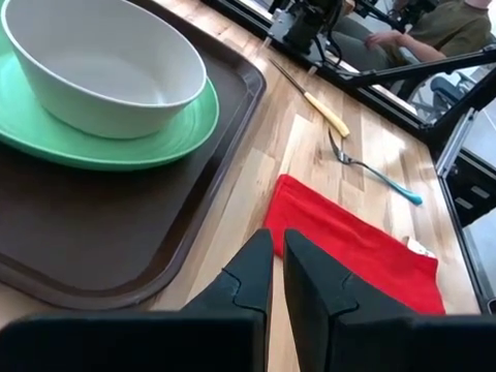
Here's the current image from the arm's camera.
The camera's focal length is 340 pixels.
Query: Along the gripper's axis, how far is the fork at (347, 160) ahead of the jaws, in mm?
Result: 407
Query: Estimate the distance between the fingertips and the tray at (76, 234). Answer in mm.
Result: 196
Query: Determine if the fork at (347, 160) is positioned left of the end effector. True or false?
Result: False
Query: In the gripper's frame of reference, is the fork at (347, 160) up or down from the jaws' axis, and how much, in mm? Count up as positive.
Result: -80
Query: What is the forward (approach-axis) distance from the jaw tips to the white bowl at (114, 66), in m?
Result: 0.289
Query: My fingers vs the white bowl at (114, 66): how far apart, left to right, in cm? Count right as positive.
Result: -15.9
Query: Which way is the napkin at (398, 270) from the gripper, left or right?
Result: right
